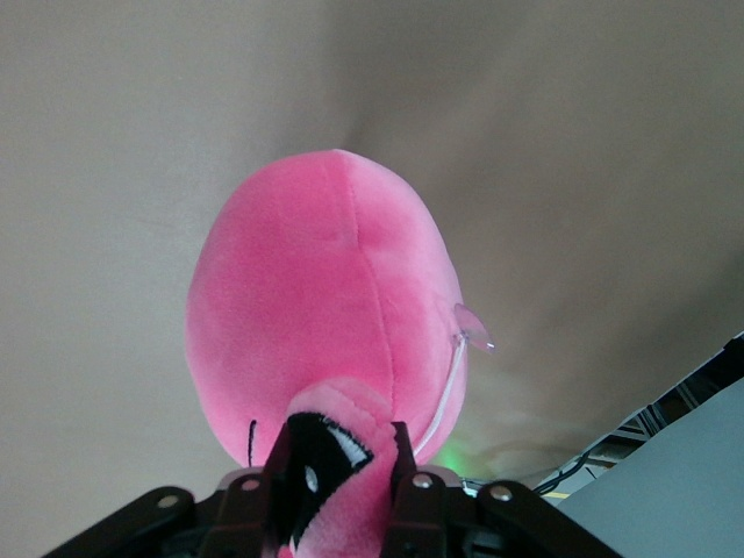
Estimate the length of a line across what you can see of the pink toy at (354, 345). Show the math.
Actual size ~ 10.5 cm
Edge pixels: (205, 409), (461, 301)
Size in pixels = sqrt((461 - 205)**2 + (409 - 301)**2) = 278 px
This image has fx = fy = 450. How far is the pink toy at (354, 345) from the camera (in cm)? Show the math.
Depth = focal length * actual size / size in pixels = 450 * 10.5 / 278 = 17.0 cm
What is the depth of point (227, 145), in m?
0.439
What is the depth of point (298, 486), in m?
0.128
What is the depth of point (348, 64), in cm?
40.0
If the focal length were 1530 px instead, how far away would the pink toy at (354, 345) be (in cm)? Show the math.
Depth = focal length * actual size / size in pixels = 1530 * 10.5 / 278 = 57.8 cm
